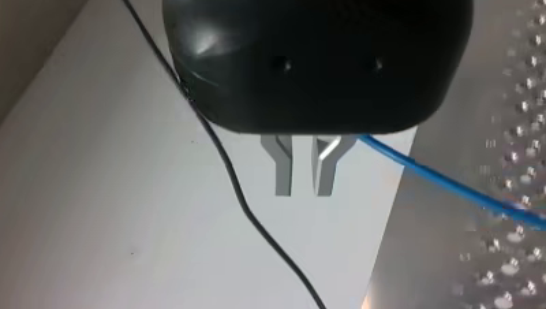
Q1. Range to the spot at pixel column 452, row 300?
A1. Roughly 233 mm from the viewpoint.

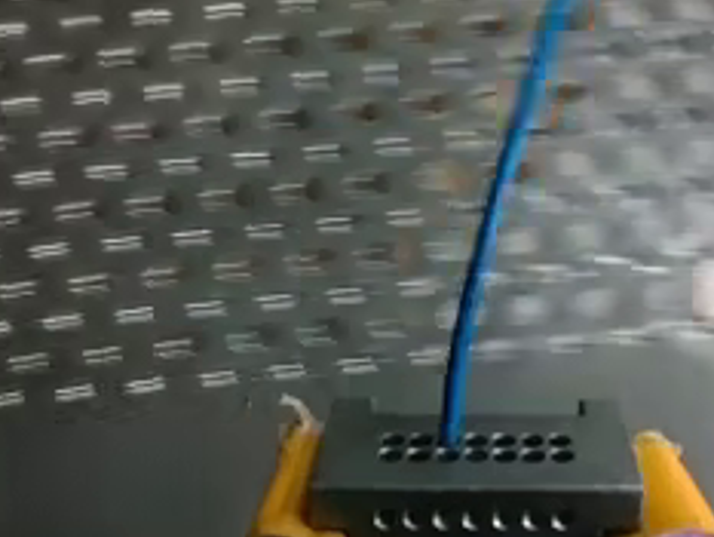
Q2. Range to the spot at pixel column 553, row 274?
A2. Roughly 260 mm from the viewpoint.

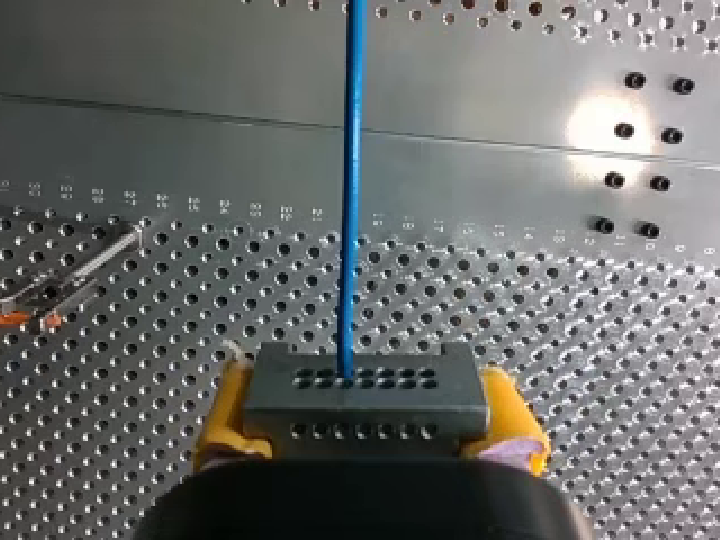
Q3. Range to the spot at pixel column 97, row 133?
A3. Roughly 424 mm from the viewpoint.

